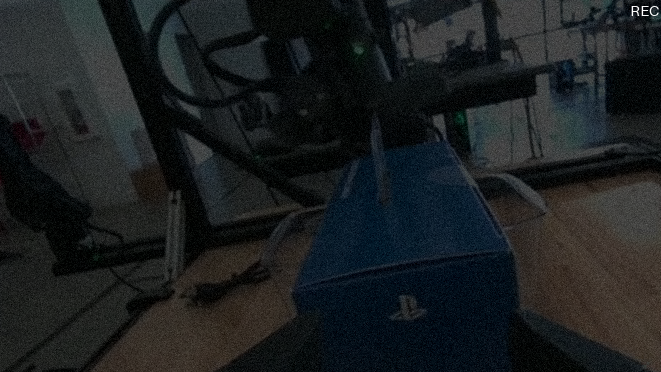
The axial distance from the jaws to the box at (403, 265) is 2.4 cm.
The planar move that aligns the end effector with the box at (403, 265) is 0.4 cm to the left and 0.5 cm up.
